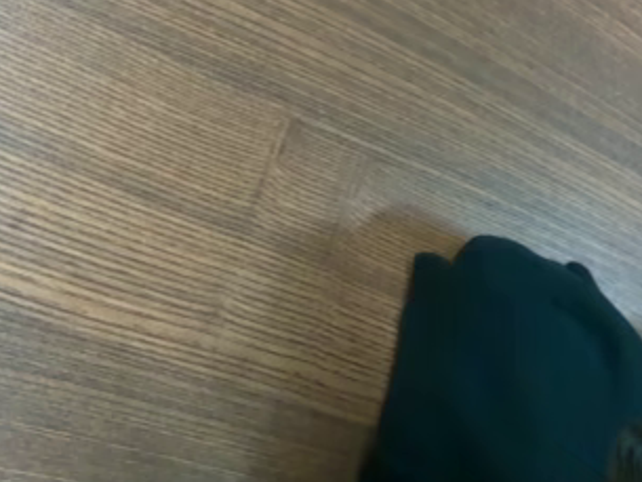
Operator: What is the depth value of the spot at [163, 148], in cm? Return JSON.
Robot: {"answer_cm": 24.2}
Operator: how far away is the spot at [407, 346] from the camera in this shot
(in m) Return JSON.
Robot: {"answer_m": 0.284}
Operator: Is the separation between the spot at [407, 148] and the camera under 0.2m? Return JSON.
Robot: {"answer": false}
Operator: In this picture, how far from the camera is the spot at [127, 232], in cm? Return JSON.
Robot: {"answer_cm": 23.7}
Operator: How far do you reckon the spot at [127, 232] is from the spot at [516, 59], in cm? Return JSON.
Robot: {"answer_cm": 19.0}
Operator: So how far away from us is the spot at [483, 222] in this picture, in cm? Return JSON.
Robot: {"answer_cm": 30.5}
